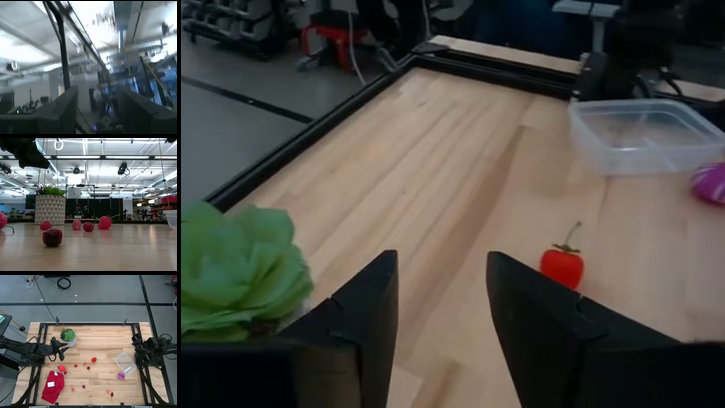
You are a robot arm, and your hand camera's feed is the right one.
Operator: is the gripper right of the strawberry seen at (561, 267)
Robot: no
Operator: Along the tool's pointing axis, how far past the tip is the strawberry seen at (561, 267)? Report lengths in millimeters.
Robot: 205mm
